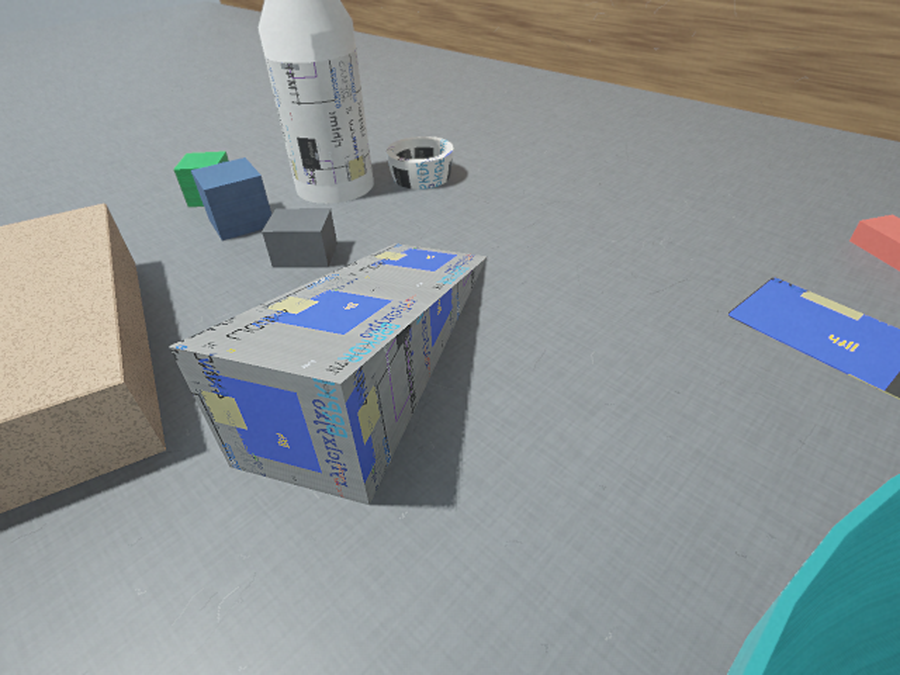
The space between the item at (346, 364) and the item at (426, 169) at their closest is 8 centimetres.
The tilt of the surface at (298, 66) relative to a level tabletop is 89 degrees.
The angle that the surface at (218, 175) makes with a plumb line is 90 degrees.
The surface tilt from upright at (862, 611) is 22 degrees.
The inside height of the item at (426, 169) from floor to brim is 2 centimetres.
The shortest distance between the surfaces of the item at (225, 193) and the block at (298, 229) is 3 centimetres.
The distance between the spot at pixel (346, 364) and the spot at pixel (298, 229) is 18 centimetres.
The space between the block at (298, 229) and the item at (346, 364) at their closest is 3 centimetres.
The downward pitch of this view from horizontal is 41 degrees.
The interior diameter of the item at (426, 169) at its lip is 4 centimetres.
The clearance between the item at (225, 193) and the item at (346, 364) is 9 centimetres.
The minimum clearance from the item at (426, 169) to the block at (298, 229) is 9 centimetres.
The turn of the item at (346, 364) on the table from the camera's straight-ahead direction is 19 degrees.
